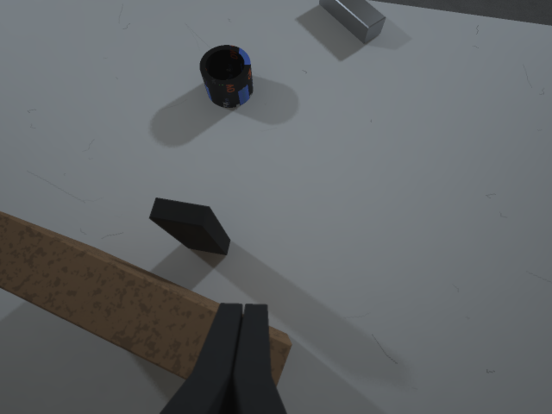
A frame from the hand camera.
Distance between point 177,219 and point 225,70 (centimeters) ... 16.9 centimeters
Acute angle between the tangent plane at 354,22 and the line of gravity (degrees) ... 1°
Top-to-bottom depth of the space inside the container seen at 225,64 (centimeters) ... 2.3 centimeters
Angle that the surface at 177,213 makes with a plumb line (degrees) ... 90°
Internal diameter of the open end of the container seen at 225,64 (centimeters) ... 3.1 centimeters
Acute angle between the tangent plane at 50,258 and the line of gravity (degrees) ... 90°
